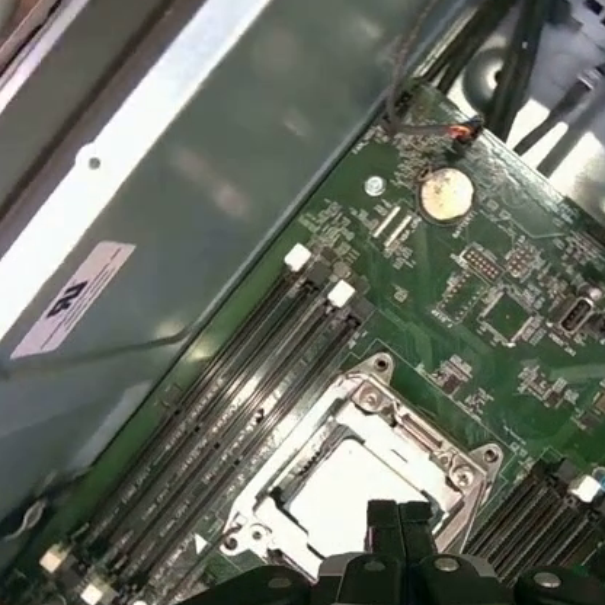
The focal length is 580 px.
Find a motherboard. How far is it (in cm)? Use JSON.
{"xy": [442, 341], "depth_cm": 22.6}
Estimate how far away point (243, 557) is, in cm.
23.0
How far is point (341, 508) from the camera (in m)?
0.221
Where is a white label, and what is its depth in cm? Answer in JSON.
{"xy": [77, 297], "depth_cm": 11.9}
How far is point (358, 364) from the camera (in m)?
0.226
